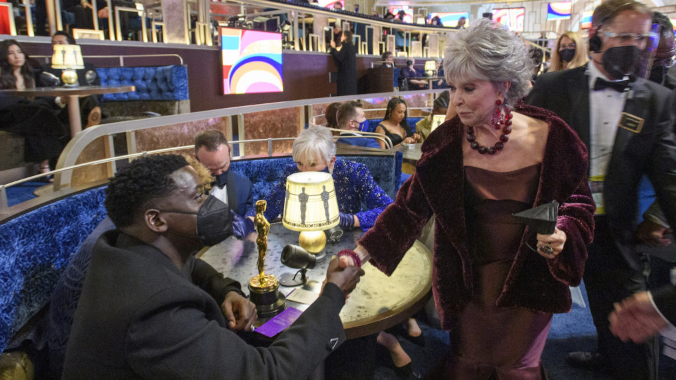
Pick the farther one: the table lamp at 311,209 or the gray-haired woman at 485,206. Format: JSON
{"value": "table lamp"}
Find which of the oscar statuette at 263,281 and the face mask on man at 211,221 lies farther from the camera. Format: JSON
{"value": "oscar statuette"}
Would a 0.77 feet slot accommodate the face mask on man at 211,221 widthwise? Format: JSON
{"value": true}
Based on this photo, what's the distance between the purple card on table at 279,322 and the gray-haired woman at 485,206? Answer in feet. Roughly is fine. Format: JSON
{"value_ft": 2}
